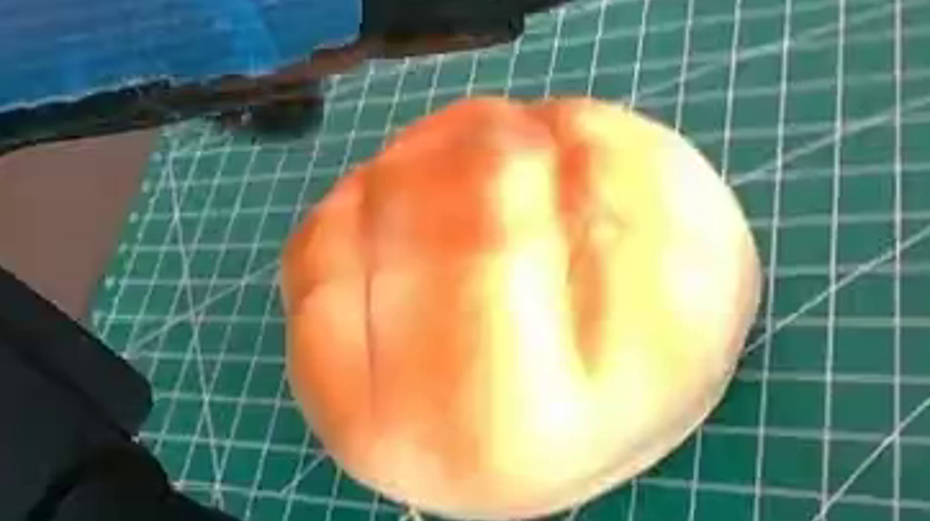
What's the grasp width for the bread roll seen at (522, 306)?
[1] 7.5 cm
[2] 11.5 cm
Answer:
1
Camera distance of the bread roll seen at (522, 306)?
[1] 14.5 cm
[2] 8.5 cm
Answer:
1
